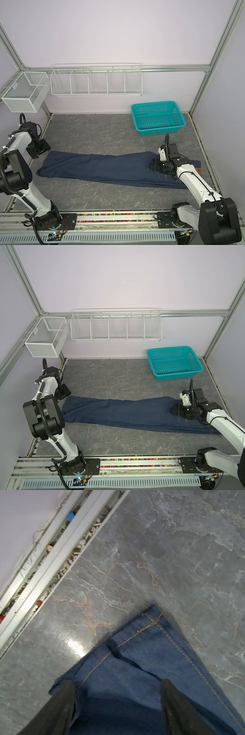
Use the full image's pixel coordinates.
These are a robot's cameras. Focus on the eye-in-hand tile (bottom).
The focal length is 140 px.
Input: Tell me how much farther the gripper must advance to line up with the cloth seen at (138, 670).
[A] 21 centimetres
[B] 41 centimetres
[C] 5 centimetres
[D] 10 centimetres
Output: [C] 5 centimetres
Input: how much do we shift the wrist sideways to center the fingers on the cloth seen at (138, 670)
[A] 3 centimetres left
[B] 3 centimetres right
Output: [B] 3 centimetres right
